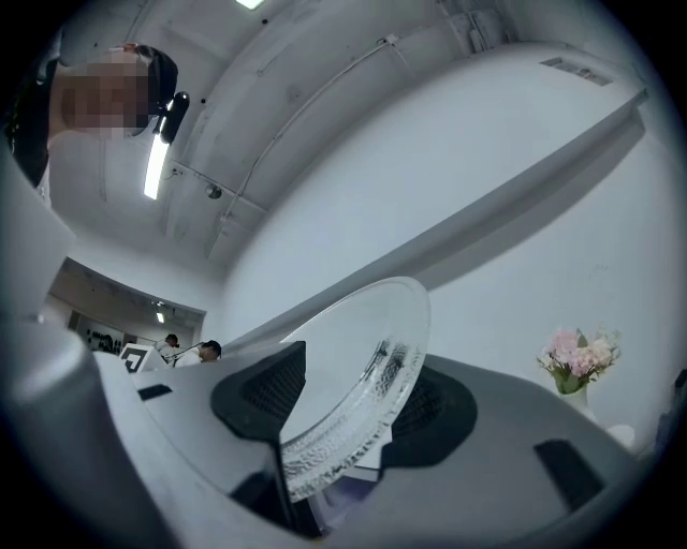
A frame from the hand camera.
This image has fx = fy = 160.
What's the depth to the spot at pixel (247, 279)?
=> The spot at pixel (247, 279) sits about 1.66 m away.
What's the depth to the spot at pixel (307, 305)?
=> The spot at pixel (307, 305) sits about 0.88 m away.
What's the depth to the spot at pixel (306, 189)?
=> The spot at pixel (306, 189) sits about 1.40 m away.
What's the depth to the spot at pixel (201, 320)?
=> The spot at pixel (201, 320) sits about 2.24 m away.
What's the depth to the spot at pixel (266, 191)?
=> The spot at pixel (266, 191) sits about 1.83 m away.
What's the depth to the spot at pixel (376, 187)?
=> The spot at pixel (376, 187) sits about 0.78 m away.
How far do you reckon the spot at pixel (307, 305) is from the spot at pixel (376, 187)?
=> roughly 0.74 m
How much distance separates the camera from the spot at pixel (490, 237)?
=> It's 0.50 m away.
